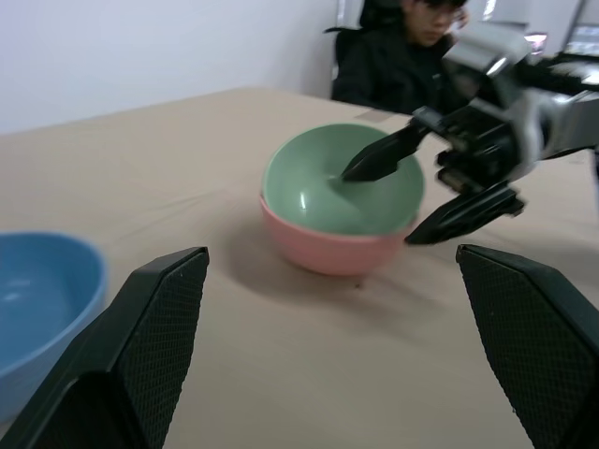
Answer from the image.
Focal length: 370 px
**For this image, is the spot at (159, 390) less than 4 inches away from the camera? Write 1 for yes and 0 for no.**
1

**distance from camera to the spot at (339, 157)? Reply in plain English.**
The camera sees the spot at (339, 157) at a depth of 13.2 inches.

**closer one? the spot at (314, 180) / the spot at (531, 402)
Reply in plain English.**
Looking at the spot at (314, 180) and the spot at (531, 402), what sits nearer the lens is the spot at (531, 402).

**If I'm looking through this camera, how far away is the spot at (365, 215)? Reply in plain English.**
Measured from the camera, the spot at (365, 215) is 12.8 inches away.

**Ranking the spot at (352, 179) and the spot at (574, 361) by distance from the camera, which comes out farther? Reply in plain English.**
Between the spot at (352, 179) and the spot at (574, 361), the one lying at greater depth is the spot at (352, 179).

